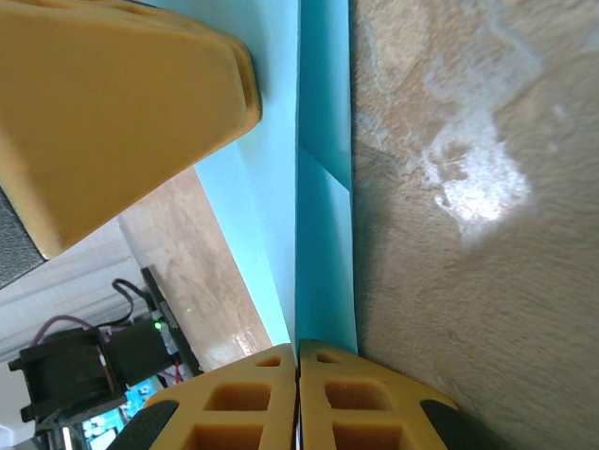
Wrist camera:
**Which has the larger distance to the camera, the surface at <476, 154> or the surface at <293, 207>?**
The surface at <293, 207>.

**Please determine how far apart the surface at <414, 179> and the surface at <65, 300> are. In mm, please.**
Approx. 806 mm.

**Tell me the distance between the camera and the surface at <270, 314>. In mm, please.**
Approx. 114 mm.

**I'd like the distance from the camera to the surface at <65, 300>. In mm, please.**
Approx. 699 mm.

**Measure the surface at <476, 154> to the surface at <573, 114>, straight line. In mm, please.**
Approx. 11 mm.

**Estimate the camera's range to the surface at <573, 114>. In mm, please.**
Approx. 34 mm.

